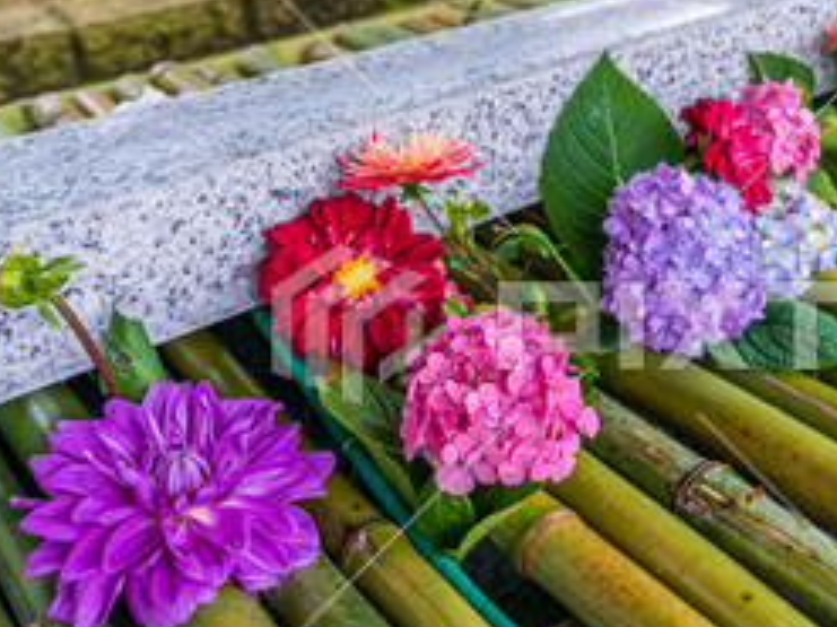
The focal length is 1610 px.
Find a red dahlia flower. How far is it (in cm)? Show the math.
Pixel: (354, 279)
Endpoints: (259, 272), (445, 289)
Apparent span = √((445 - 259)² + (289 - 272)²) = 187 px
True span ≈ 11.6 cm
Depth = focal length × true span / apparent span = 1610 × 11.6 / 187 = 99.9 cm
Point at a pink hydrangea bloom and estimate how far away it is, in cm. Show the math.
Pixel: (496, 405)
Endpoints: (408, 384), (598, 425)
Apparent span = √((598 - 408)² + (425 - 384)²) = 194 px
True span ≈ 10.7 cm
Depth = focal length × true span / apparent span = 1610 × 10.7 / 194 = 88.8 cm
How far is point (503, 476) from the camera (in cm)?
88.9
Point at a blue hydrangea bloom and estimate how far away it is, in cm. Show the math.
Pixel: (682, 262)
Endpoints: (659, 167), (699, 354)
Apparent span = √((699 - 659)² + (354 - 167)²) = 191 px
True span ≈ 12.0 cm
Depth = focal length × true span / apparent span = 1610 × 12.0 / 191 = 101.2 cm
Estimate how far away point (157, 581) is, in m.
0.838
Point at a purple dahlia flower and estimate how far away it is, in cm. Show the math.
Pixel: (171, 506)
Endpoints: (25, 564), (333, 455)
Apparent span = √((333 - 25)² + (564 - 455)²) = 327 px
True span ≈ 17.3 cm
Depth = focal length × true span / apparent span = 1610 × 17.3 / 327 = 85.2 cm
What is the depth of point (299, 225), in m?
1.022
